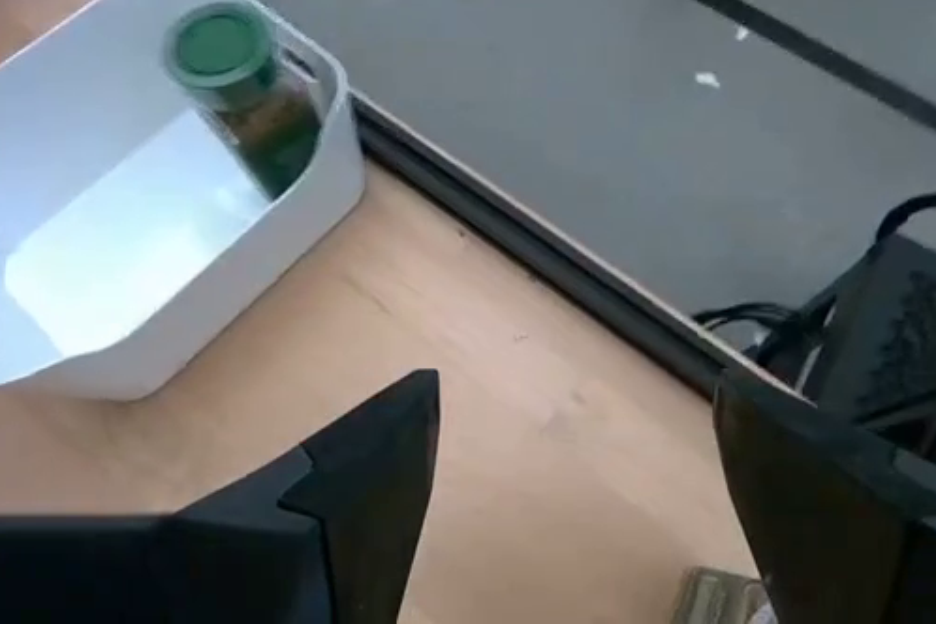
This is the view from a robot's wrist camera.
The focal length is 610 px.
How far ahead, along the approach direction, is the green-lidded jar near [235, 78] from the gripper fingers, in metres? 0.158 metres
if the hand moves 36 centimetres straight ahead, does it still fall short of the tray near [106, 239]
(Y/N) N
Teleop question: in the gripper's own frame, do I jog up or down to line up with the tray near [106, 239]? Down
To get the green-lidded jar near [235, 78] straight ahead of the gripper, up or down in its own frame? Up
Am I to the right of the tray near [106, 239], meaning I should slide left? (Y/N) Y
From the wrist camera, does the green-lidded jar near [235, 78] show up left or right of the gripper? Left
